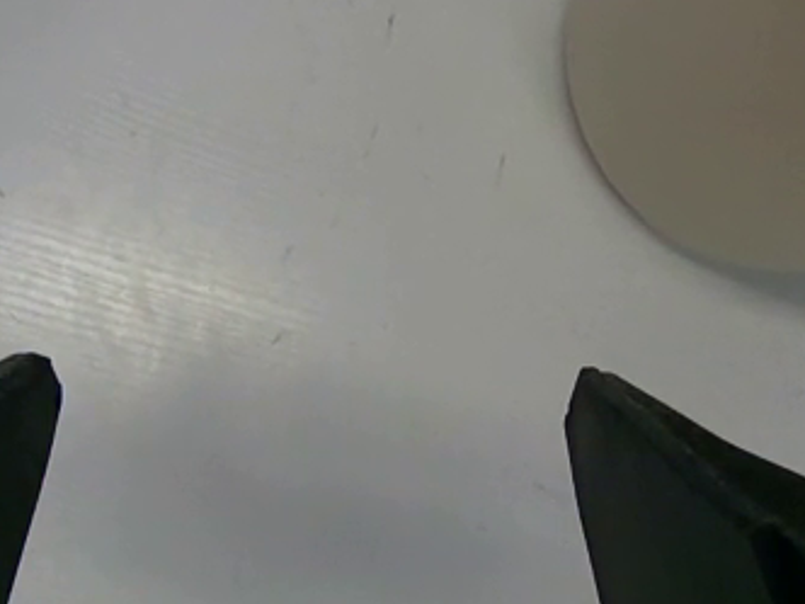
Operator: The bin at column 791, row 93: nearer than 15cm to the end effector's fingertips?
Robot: No.
